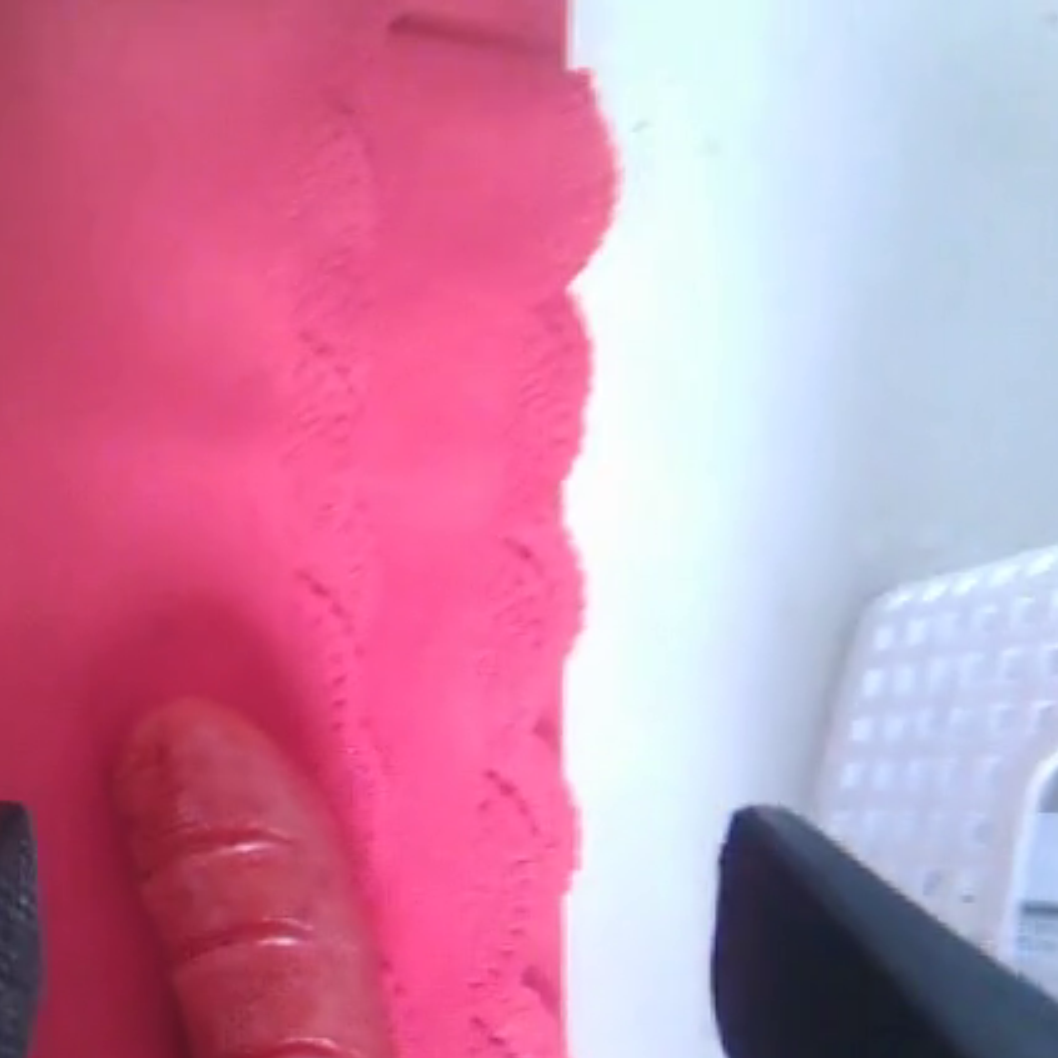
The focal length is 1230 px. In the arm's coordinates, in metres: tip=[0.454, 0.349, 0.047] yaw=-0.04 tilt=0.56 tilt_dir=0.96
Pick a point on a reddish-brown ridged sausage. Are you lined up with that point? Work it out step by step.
Reddish-brown ridged sausage: at (238, 964)
Spot straight below the gripper: (259, 834)
Gap right in the picture ~ -0.002 m
Gap up in the picture ~ -0.016 m
Picture right, in the arm's axes = (cos(yaw), sin(yaw)) = (cos(-0.04), sin(-0.04)) = (0.999, -0.040)
Picture up, in the arm's axes = (-sin(yaw), cos(yaw)) = (0.040, 0.999)
Move = gap right * picture right + gap up * picture up = -0.002 * (0.999, -0.040) + (-0.016) * (0.040, 0.999) = (-0.003, -0.016) m
Target = tip + move = (0.454, 0.349) + (-0.003, -0.016) = (0.451, 0.333) m
Distance to move = sqrt((-0.003)**2 + (-0.016)**2) = 0.016 m
Lined up (within 0.02 m)? 0.016 < 0.02, so yes
